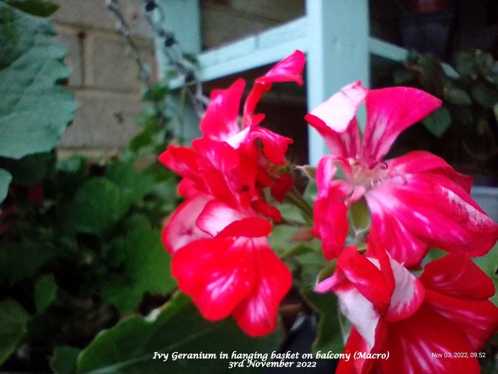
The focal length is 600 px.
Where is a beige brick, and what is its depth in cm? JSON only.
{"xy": [102, 121], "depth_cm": 79.7}
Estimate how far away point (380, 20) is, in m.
0.82
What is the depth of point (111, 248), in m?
0.51
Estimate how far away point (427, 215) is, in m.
0.32
